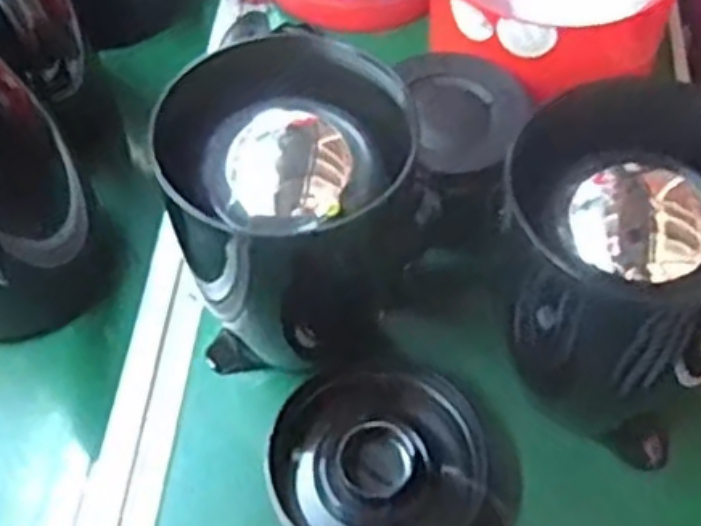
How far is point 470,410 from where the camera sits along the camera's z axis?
53.9 centimetres

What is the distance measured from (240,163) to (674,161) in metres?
0.214

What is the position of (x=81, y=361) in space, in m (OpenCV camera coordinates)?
(-0.175, 0.064, 0.580)

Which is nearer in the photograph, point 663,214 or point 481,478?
point 663,214

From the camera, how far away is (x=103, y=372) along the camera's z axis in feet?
1.886

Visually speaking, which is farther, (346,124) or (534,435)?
(534,435)

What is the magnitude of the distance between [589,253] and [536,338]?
0.182 ft

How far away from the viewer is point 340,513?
51.5 centimetres

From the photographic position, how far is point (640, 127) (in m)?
0.440

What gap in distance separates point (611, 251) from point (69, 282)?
352 mm

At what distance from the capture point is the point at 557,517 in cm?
52.0

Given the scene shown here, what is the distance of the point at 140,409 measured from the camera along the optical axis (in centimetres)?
55.5

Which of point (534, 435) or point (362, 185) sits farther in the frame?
point (534, 435)

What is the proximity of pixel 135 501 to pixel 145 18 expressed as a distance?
0.392 m

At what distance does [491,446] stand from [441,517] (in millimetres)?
51

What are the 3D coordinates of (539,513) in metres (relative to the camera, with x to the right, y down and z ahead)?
(0.105, 0.140, 0.520)

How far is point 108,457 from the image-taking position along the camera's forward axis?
542mm

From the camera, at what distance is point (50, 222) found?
556mm

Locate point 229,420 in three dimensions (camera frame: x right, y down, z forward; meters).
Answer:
(-0.075, 0.096, 0.551)

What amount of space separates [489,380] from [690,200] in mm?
175

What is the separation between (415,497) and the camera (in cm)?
51.8
